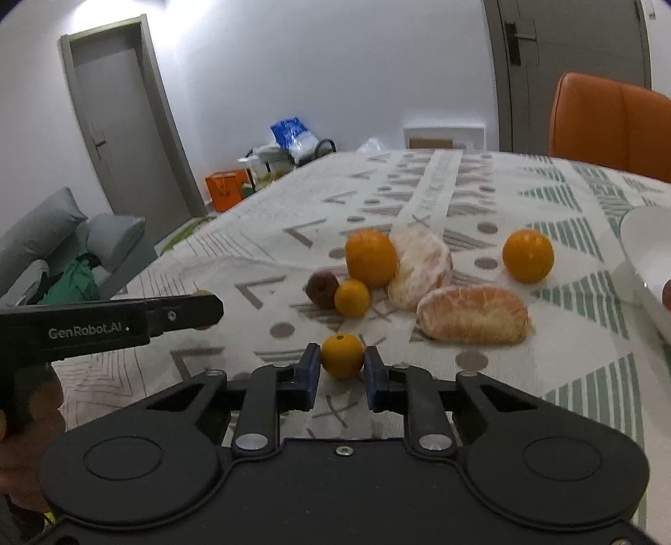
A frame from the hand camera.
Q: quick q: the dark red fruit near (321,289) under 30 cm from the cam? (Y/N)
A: Y
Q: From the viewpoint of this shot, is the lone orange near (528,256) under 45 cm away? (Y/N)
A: Y
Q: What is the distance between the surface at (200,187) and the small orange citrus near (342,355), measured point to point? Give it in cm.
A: 285.2 cm
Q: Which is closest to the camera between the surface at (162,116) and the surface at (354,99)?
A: the surface at (354,99)
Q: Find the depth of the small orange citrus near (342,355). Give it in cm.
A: 13.7 cm
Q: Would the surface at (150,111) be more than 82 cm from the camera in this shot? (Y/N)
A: Y
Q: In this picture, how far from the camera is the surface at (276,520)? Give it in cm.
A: 3.7 cm
